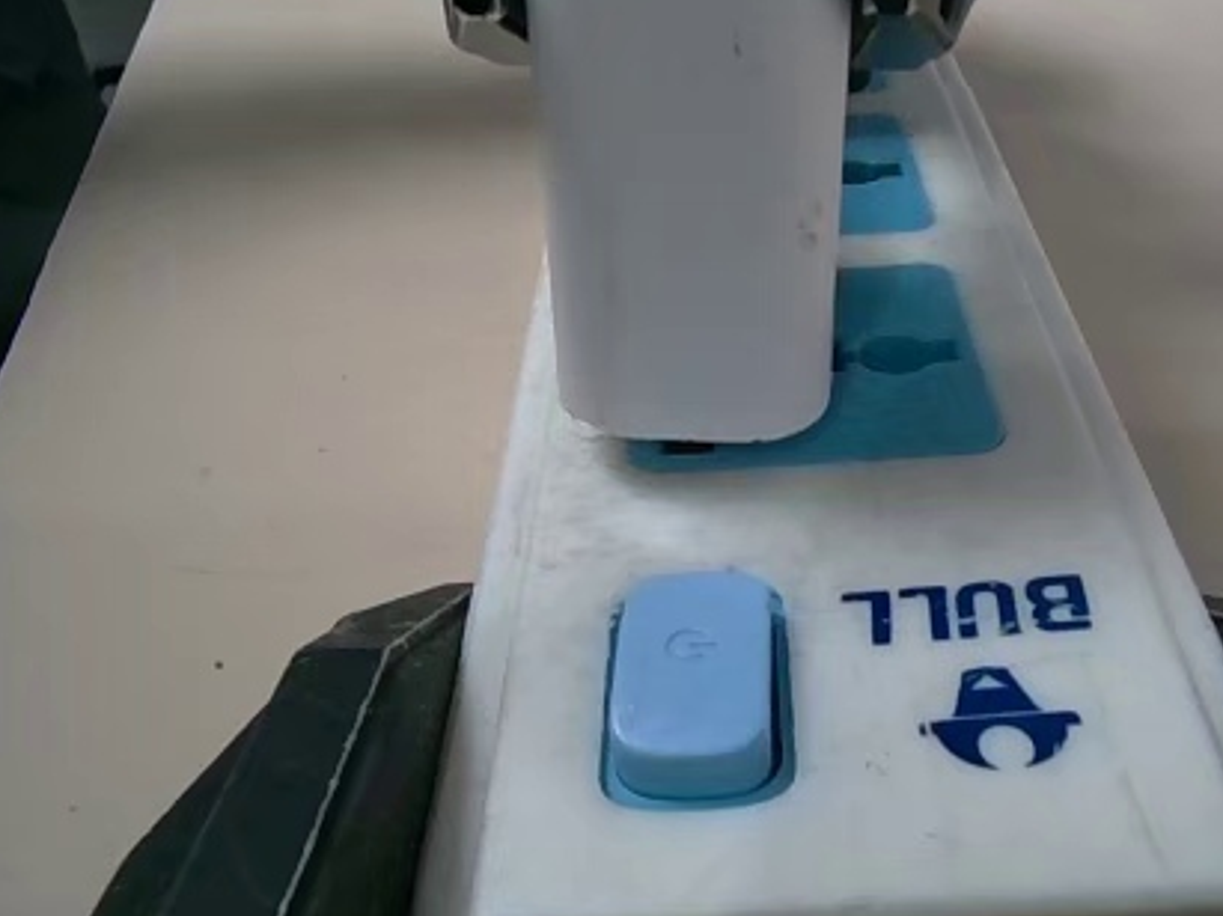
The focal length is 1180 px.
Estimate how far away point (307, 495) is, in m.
0.167
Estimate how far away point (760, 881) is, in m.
0.069
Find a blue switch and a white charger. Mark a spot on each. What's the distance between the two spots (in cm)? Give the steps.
Blue switch: pixel (691, 682), depth ~ 7.7 cm
White charger: pixel (691, 99), depth ~ 7.7 cm
Offset across the image ~ 3.8 cm
Depth offset = 7.7 - 7.7 = 0.0 cm
Total distance = sqrt(offset across the image**2 + depth offset**2) = sqrt(3.8**2 + 0.0**2) = 3.8 cm
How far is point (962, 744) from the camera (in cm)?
7.6
